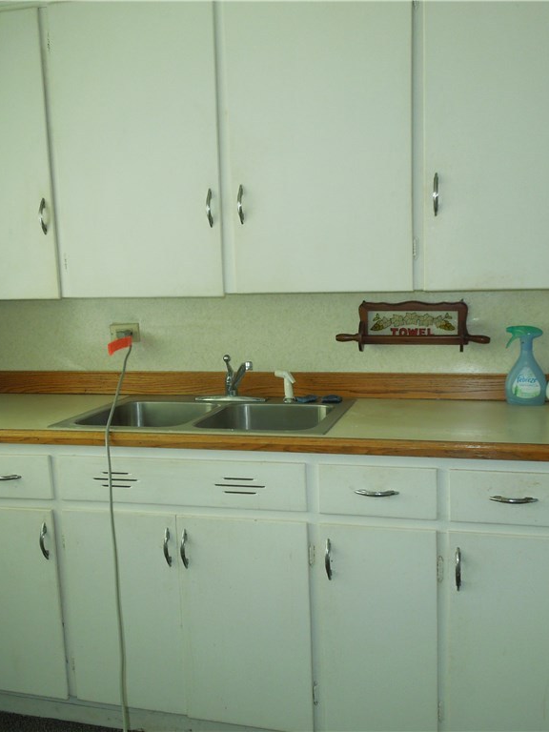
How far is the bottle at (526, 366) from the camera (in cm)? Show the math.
Opposite edges: (526, 325), (526, 405)
Actual span ~ 25.2 cm
Span in the image = 405 - 325 = 80 px
Focal length ~ 700 px
Distance = focal length * actual span / span in the image = 700 * 25.2 / 80 = 220.5 cm
